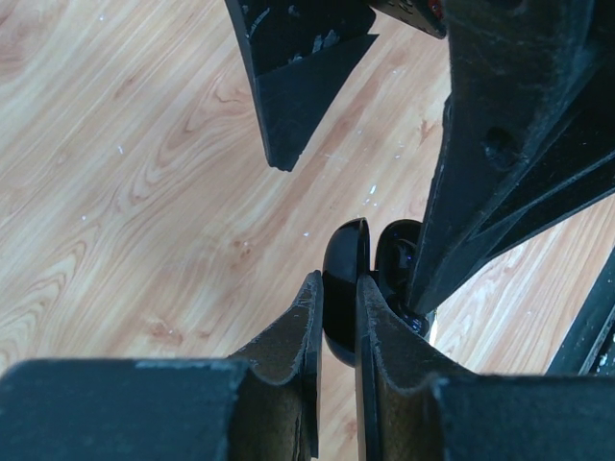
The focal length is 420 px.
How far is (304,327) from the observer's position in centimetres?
9.7

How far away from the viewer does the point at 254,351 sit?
8.4cm

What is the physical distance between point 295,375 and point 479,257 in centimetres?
8.1

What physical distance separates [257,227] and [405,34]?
23.1 cm

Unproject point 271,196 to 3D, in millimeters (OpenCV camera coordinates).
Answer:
(-30, -29, 363)

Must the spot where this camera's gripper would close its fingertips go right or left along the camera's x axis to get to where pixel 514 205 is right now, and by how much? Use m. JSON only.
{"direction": "right", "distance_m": 0.045}

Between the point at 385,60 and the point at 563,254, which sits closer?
the point at 563,254

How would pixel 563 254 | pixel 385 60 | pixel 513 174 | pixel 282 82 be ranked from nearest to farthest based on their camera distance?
1. pixel 513 174
2. pixel 282 82
3. pixel 563 254
4. pixel 385 60

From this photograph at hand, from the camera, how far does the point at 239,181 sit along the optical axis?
36.6 centimetres

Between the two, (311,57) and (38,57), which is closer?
(311,57)

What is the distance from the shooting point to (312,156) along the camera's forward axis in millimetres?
369

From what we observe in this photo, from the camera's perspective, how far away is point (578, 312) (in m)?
0.34

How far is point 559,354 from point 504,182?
0.33 meters

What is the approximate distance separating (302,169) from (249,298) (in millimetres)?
119

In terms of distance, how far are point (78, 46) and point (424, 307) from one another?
39.7cm

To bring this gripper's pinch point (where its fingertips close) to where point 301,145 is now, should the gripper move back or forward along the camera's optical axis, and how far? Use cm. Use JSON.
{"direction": "forward", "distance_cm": 4.2}

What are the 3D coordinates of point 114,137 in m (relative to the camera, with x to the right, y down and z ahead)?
(-0.164, -0.080, 0.372)

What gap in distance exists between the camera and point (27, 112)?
1.235ft

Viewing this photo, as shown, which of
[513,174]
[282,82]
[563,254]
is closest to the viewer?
[513,174]

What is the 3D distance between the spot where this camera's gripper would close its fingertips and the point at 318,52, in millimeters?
92

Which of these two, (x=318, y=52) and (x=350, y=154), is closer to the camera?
(x=318, y=52)

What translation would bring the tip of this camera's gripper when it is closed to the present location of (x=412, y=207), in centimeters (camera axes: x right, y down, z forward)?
(8.1, -3.9, 21.2)

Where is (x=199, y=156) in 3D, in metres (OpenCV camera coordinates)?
(-0.092, -0.064, 0.369)

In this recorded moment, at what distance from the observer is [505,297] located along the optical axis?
34.7cm

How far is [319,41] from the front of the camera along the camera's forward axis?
164 mm

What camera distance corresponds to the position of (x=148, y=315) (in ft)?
1.14
